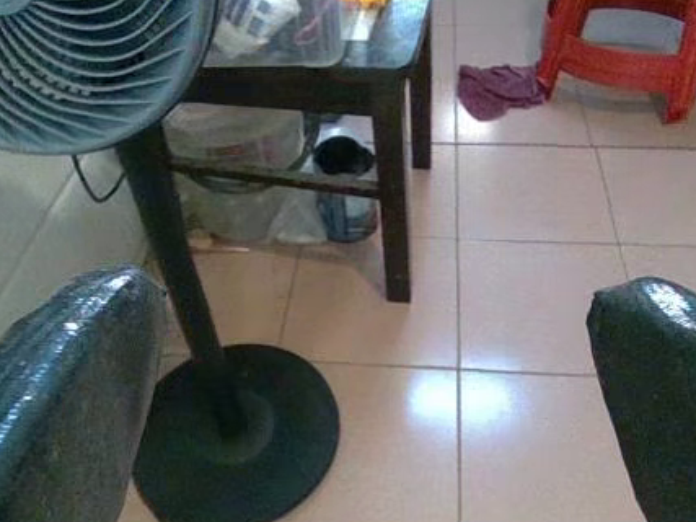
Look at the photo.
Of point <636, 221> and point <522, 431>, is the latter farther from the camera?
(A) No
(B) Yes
A

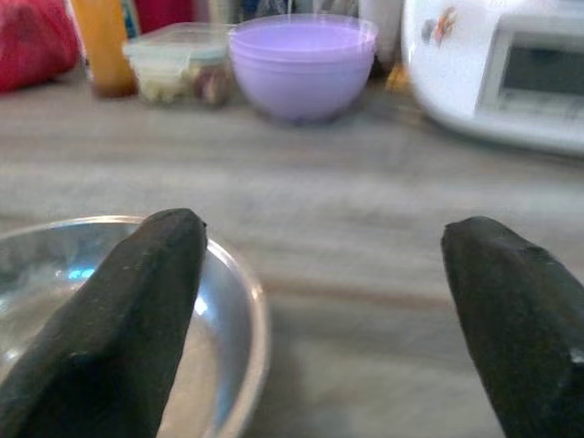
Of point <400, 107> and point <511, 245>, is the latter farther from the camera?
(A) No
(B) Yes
A

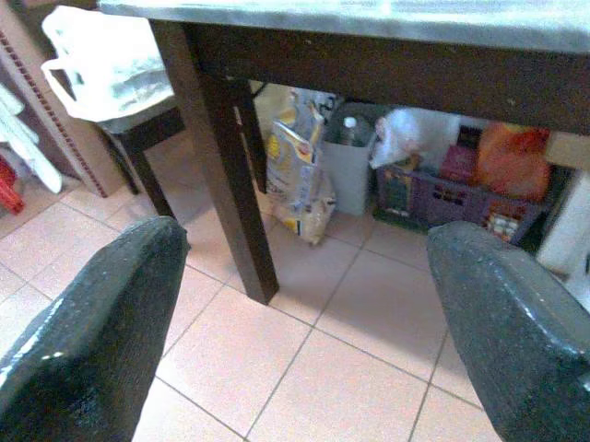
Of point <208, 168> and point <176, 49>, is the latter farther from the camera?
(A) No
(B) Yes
A

